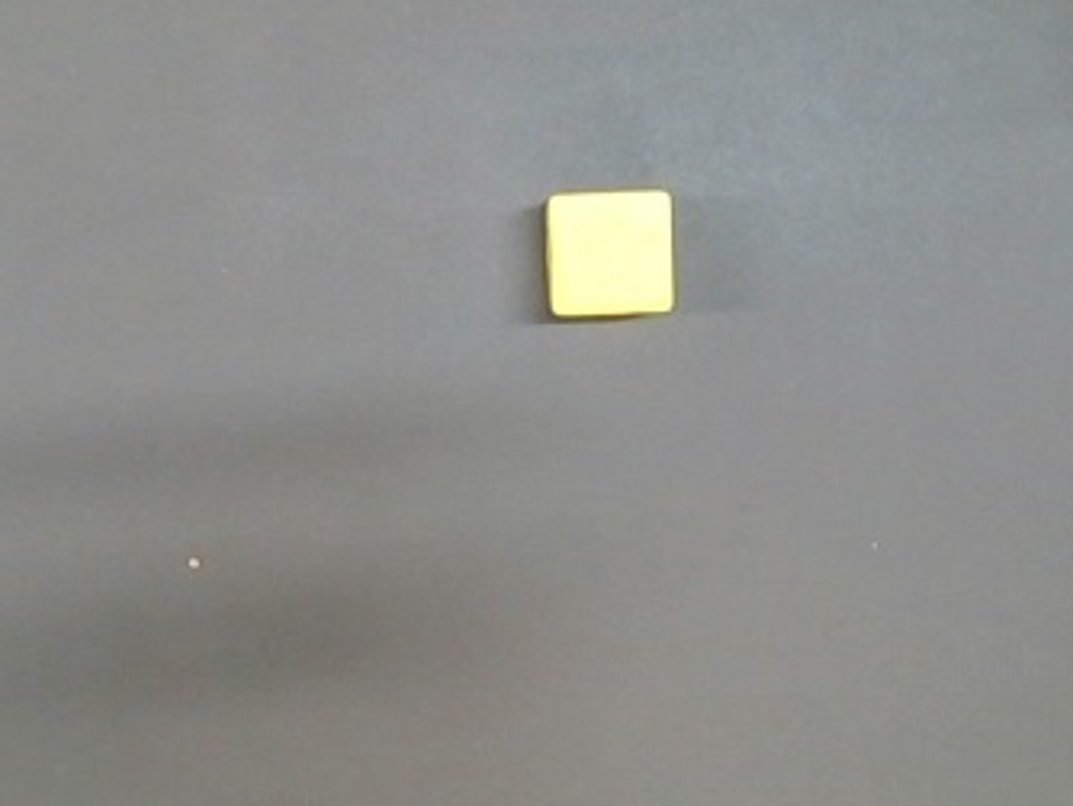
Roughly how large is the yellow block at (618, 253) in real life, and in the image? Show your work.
Actual size ≈ 5.0 cm
Opposite edges: (547, 253), (673, 253)
Size in pixels = 673 - 547 = 126 px
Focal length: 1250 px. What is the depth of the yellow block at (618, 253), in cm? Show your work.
Depth = focal length · actual size / size in pixels = 1250 · 5.0 / 126 = 49.6 cm
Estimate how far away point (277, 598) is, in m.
0.580
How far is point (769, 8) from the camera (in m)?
0.534
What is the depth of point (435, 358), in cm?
56.2
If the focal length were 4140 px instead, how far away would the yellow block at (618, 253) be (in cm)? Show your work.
Depth = focal length · actual size / size in pixels = 4140 · 5.0 / 126 = 164.3 cm
